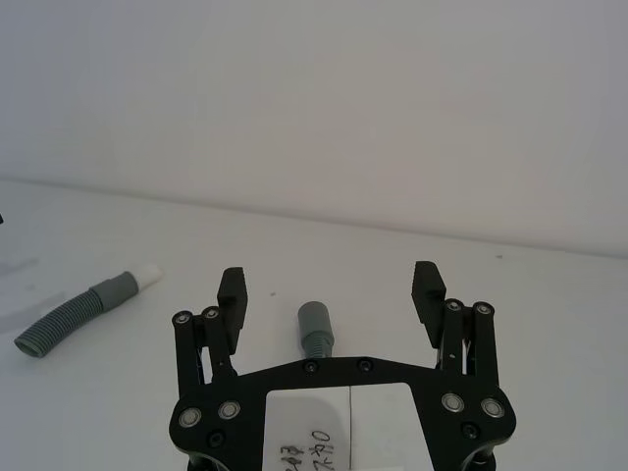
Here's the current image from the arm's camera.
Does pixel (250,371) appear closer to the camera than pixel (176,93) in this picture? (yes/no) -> Yes.
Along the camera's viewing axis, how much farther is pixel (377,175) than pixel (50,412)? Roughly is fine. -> Just about 0.20 metres.
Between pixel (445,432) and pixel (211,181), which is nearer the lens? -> Pixel (445,432), by the look of it.
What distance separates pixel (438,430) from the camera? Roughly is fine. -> I'd estimate 0.10 metres.
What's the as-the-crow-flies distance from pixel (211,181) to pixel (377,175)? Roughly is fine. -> Close to 0.21 metres.
